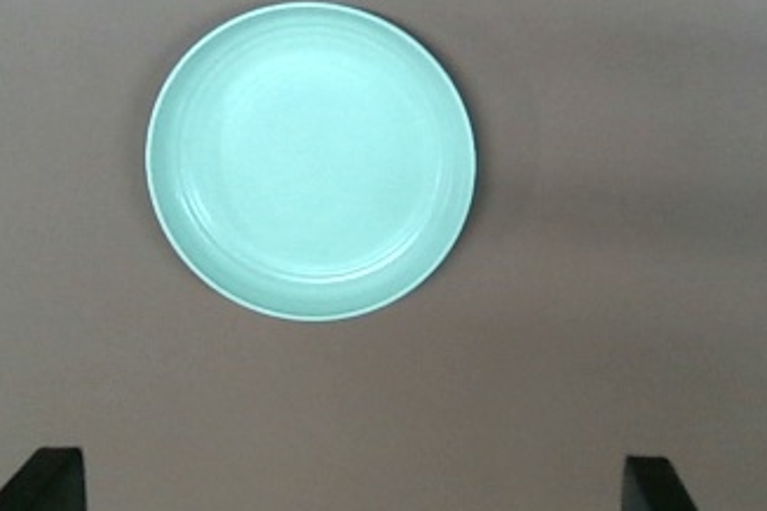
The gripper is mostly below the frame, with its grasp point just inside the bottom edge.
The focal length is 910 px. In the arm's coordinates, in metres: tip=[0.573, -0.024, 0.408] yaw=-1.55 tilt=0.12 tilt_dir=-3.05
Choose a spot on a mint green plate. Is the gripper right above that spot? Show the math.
Mint green plate: pixel (315, 160)
Going straight down, the gripper lands at: (390, 123)
Error right in the image ≈ -0.047 m
Error up in the image ≈ -0.023 m
Image right, in the arm's axes = (cos(yaw), sin(yaw)) = (cos(-1.55), sin(-1.55)) = (0.021, -1.000)
Image up, in the arm's axes = (-sin(yaw), cos(yaw)) = (1.000, 0.021)
Move = error right * image right + error up * image up = -0.047 * (0.021, -1.000) + (-0.023) * (1.000, 0.021) = (-0.024, 0.047) m
Target = tip + move = (0.573, -0.024) + (-0.024, 0.047) = (0.549, 0.023) m
Distance to move = sqrt((-0.024)^2 + 0.047^2) = 0.053 m
Lined up (within 0.02 m)? 0.053 >= 0.02, so no
